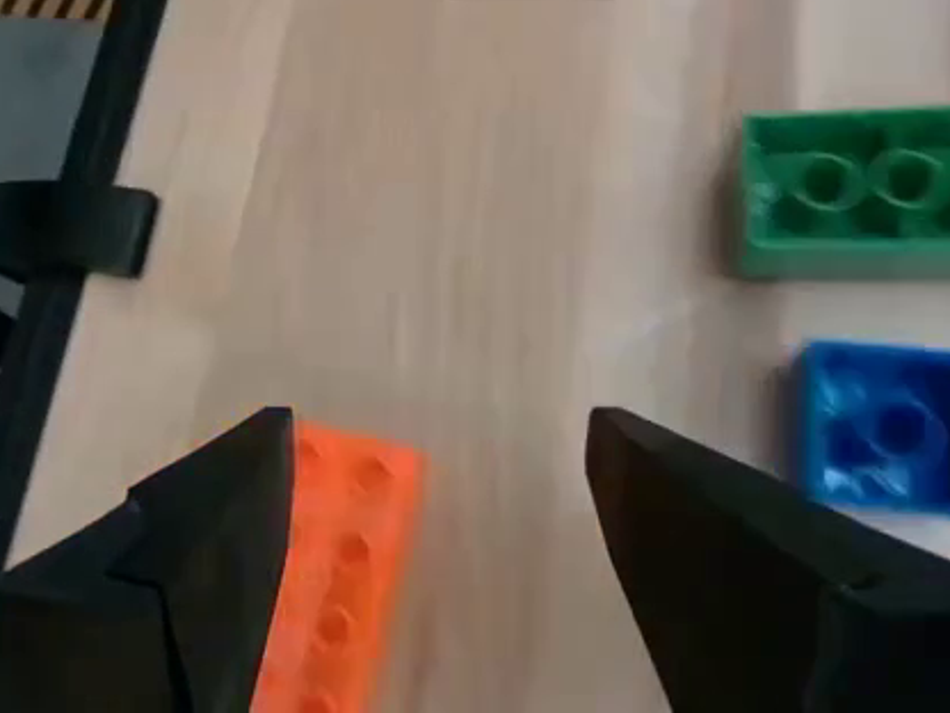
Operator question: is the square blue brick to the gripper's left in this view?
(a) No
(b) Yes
a
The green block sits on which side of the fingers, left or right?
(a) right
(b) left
a
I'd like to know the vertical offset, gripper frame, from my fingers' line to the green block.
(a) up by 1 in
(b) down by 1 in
a
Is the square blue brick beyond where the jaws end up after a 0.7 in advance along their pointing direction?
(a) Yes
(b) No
a
